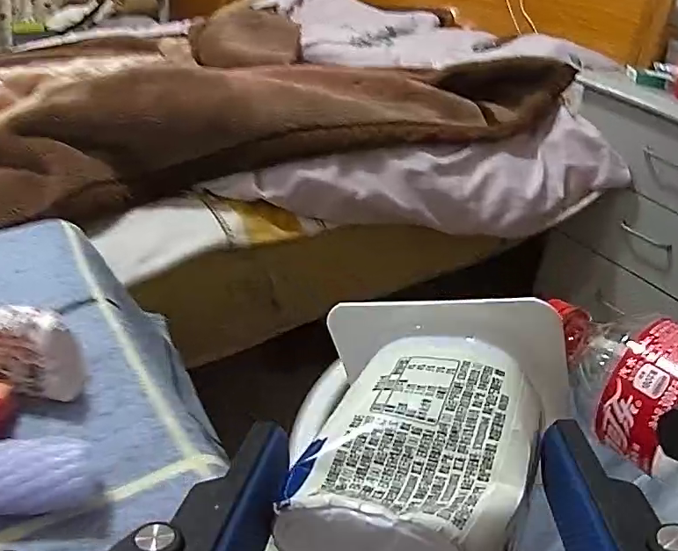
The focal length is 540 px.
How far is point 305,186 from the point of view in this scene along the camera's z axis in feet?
2.248

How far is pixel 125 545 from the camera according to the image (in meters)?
0.076

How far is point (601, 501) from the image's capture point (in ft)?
0.259

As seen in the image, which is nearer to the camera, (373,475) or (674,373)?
(373,475)

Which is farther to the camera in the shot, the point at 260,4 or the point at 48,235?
the point at 260,4

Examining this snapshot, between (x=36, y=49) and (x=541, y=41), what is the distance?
4.853ft

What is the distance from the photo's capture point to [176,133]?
2.154 feet

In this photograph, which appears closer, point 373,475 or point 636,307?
point 373,475

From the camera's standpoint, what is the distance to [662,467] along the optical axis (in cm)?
15.8

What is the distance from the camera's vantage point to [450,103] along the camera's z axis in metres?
0.812

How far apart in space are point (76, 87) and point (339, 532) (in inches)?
29.63

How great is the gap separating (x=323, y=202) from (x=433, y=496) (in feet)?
2.038

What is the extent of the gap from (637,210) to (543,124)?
0.705 ft

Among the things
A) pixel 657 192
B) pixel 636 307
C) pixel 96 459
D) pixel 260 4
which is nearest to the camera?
pixel 96 459

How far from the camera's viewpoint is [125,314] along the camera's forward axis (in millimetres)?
353

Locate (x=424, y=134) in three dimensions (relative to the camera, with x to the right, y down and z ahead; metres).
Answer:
(0.119, -0.202, 0.753)

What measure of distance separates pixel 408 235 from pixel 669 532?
0.716 meters

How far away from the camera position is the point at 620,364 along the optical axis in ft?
0.591

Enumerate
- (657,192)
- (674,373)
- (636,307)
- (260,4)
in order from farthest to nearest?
(260,4) → (636,307) → (657,192) → (674,373)

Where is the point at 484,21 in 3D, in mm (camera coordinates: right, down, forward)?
(387, -719, 1363)

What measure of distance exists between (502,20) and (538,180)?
2.476 feet

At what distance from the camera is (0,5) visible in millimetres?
1898

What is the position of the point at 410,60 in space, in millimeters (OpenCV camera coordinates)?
(136, -444, 1046)
